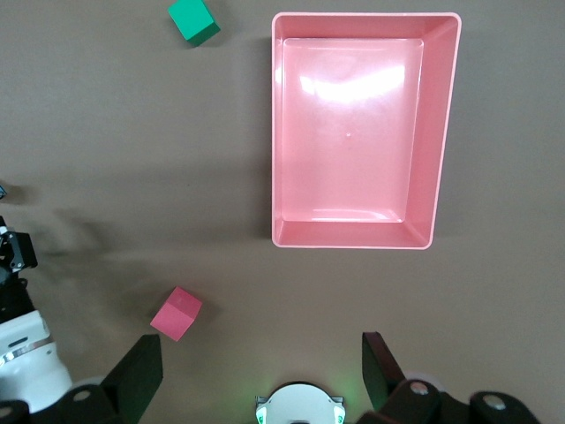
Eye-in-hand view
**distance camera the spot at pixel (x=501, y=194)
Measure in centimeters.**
58.6 centimeters

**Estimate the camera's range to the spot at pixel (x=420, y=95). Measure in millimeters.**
539 millimeters

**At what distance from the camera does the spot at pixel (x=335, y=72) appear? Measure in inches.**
21.2 inches

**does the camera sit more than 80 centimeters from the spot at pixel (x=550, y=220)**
no

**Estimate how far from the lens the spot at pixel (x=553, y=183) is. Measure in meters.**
0.578 meters

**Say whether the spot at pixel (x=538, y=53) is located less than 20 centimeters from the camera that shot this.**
no

